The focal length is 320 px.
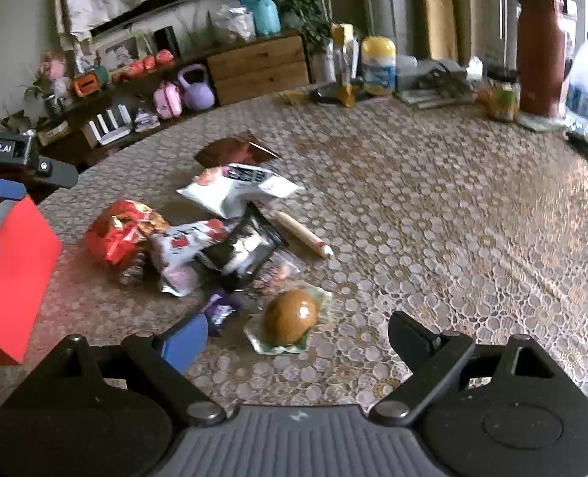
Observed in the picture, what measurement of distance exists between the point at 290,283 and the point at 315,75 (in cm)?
165.0

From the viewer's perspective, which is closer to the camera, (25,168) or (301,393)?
(25,168)

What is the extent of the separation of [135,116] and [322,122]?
1.566m

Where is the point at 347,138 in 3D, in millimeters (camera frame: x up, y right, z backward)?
(147, 78, -453)

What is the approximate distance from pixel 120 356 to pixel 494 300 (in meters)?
0.260

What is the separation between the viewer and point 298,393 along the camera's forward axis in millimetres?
207

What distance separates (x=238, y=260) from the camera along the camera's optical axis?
0.877 ft

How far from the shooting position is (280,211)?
0.354m

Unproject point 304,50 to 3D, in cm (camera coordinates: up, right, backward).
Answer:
(98.5, 5.1, -148.1)

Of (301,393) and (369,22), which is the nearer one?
(301,393)

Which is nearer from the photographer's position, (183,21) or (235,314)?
(235,314)

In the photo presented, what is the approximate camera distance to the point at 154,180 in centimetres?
47.1

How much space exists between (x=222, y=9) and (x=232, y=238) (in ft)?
5.404

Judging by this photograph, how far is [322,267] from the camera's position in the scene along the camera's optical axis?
0.939ft

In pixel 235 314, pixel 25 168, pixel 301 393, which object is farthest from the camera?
pixel 235 314

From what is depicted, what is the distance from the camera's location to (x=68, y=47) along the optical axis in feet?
4.310

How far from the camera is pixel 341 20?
4.958ft

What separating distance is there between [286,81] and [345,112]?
124.4 cm

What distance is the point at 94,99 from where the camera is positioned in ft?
4.869

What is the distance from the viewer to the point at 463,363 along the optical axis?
73 mm

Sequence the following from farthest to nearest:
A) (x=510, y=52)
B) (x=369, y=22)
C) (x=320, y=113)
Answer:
(x=369, y=22) > (x=510, y=52) > (x=320, y=113)

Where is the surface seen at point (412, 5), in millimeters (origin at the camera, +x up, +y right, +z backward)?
(1207, 608, -1260)
